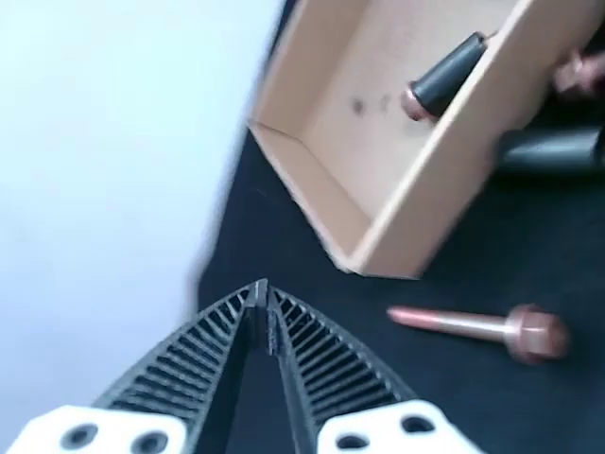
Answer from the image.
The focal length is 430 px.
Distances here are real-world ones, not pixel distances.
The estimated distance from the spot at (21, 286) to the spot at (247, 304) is 34 centimetres.
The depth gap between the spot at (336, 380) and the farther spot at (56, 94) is 25 centimetres.
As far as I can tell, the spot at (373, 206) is 23 centimetres from the camera.
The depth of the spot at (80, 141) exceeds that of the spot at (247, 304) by 24 centimetres.
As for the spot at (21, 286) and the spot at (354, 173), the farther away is the spot at (21, 286).
